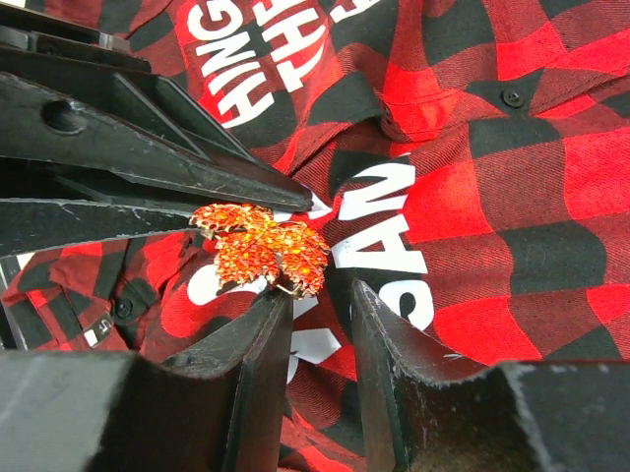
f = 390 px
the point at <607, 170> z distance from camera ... 6.7 inches
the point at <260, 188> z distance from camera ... 5.0 inches
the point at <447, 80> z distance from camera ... 8.1 inches
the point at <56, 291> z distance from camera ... 12.2 inches
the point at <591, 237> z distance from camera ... 6.7 inches
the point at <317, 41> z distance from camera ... 9.8 inches
